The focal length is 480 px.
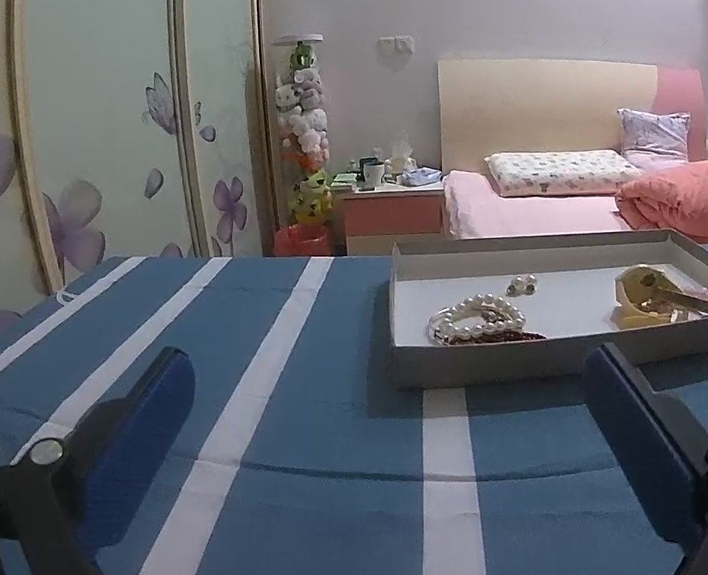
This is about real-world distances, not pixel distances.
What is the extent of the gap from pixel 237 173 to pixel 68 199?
3.445 ft

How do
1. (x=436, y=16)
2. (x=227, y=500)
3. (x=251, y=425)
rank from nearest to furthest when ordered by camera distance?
(x=227, y=500) < (x=251, y=425) < (x=436, y=16)

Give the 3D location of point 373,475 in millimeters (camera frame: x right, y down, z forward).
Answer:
(9, 102, 243)

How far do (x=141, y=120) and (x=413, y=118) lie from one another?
1.36 meters

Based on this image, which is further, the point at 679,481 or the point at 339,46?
the point at 339,46

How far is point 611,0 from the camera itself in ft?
5.87

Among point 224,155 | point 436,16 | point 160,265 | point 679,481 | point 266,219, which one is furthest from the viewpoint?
point 266,219

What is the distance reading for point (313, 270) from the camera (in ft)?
1.69

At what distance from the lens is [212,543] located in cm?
20.2

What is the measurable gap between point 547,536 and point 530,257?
1.076 feet

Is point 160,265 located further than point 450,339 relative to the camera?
Yes

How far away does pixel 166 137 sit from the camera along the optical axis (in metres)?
1.39

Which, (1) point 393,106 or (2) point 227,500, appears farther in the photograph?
(1) point 393,106

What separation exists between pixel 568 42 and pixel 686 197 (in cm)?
130.7

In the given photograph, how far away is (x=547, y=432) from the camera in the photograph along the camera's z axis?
0.26m

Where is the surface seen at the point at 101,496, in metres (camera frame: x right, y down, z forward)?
(-0.045, 0.039, 0.071)

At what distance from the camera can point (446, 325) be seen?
36.7 centimetres

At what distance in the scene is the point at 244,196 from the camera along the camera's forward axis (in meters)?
2.02

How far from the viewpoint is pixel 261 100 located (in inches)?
85.83

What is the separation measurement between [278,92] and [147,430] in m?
2.15

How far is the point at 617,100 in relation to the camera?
192.4 cm

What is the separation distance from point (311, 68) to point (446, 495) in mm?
2088

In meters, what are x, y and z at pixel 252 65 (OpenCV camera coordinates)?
(-0.505, -1.047, 2.059)
